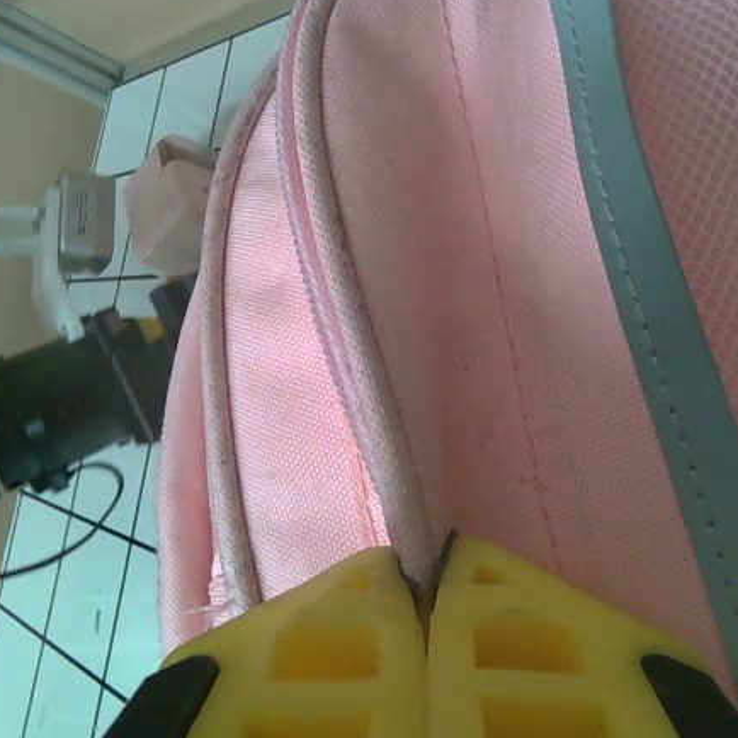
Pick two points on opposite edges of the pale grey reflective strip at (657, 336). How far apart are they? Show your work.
True span: about 1.1 cm
Edge pixels: (629, 345), (699, 324)
Span in pixels = sqrt((699 - 629)^2 + (345 - 324)^2) = 73 px
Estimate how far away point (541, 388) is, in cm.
11.9
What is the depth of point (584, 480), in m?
0.11
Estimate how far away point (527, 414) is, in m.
0.12
